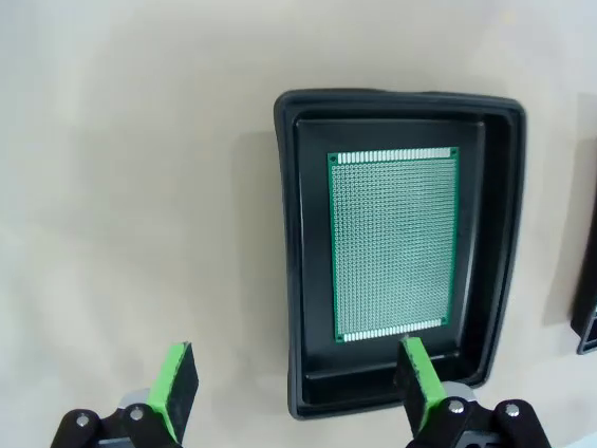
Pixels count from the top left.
| lens-to-green BCB located at column 394, row 244 distance | 22.1 centimeters |
| lens-to-point column 215, row 291 distance | 21.8 centimeters |
| lens-to-point column 571, row 236 distance | 23.9 centimeters |
| lens-to-point column 70, row 253 distance | 20.1 centimeters |
| lens-to-point column 172, row 394 distance | 11.0 centimeters |
| lens-to-point column 30, row 416 distance | 23.3 centimeters |
| 3D dist point column 70, row 253 to point column 571, row 236 | 34.9 centimeters |
| camera range to point column 335, row 400 | 22.0 centimeters |
